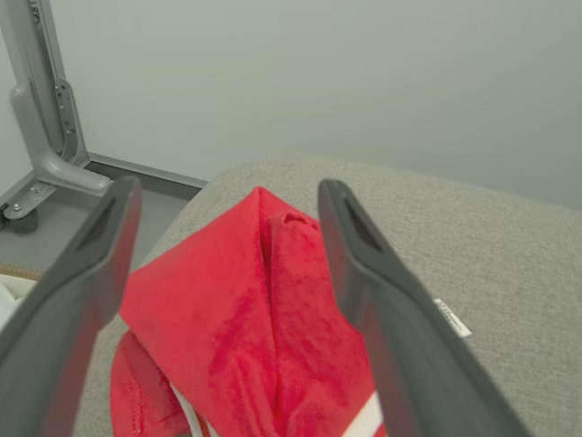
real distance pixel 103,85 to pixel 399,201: 60 cm
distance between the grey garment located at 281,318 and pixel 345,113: not visible
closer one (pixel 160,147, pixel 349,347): pixel 349,347
